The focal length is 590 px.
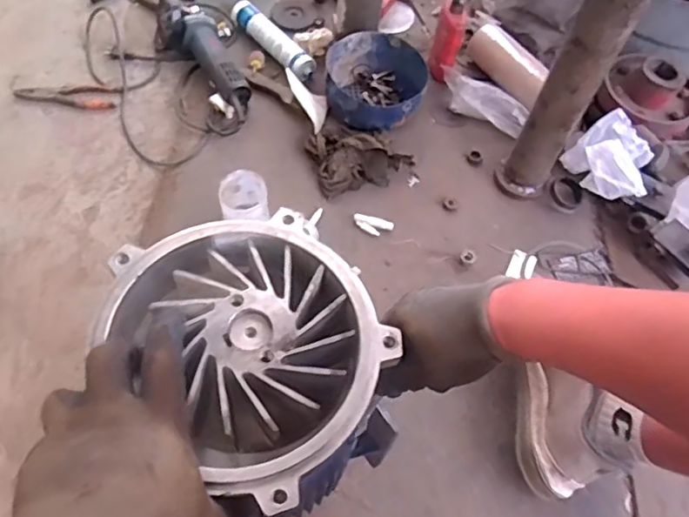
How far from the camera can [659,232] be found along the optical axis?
1.018 meters

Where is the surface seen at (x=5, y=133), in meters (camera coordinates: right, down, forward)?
(-0.629, -0.232, 1.089)

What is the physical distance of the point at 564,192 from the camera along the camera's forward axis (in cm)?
109.1

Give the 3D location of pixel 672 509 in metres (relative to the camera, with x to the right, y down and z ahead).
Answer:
(0.464, 0.356, 0.831)

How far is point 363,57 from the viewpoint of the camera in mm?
1212

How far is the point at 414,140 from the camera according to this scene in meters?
1.139

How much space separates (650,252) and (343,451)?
73.7 centimetres

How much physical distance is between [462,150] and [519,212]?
178mm

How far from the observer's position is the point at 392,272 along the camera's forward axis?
3.257 ft

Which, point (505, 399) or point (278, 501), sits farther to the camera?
point (505, 399)

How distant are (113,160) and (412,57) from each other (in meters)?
0.610

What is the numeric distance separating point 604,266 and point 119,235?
0.843 meters

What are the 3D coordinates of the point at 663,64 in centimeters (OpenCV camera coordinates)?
(62.9, -38.2, 115.6)

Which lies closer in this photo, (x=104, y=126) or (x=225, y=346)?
(x=225, y=346)

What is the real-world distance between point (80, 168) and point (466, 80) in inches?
29.46

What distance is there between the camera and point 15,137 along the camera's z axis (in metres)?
1.088

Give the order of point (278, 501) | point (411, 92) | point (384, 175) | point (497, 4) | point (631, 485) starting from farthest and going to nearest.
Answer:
point (497, 4) > point (411, 92) > point (384, 175) > point (631, 485) > point (278, 501)

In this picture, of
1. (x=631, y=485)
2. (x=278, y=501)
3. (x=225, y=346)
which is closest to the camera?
(x=278, y=501)

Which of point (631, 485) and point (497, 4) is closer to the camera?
point (631, 485)

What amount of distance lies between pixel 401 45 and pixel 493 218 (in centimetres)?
40.7

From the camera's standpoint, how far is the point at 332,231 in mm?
1007

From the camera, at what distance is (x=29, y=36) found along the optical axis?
3.994 ft

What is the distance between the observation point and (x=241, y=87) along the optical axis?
3.626 feet
